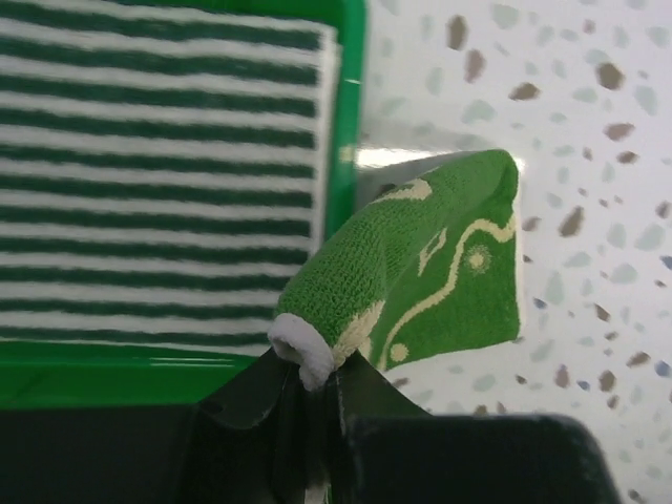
Let me know the depth of the spot at pixel (6, 186). (Unit: centimetres) Answer: About 20.3 cm
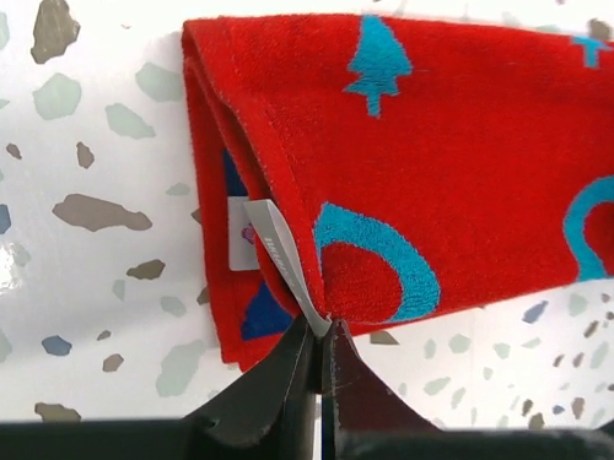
Let me know the depth of the spot at pixel (526, 255). (Unit: centimetres) Answer: About 23.0 cm
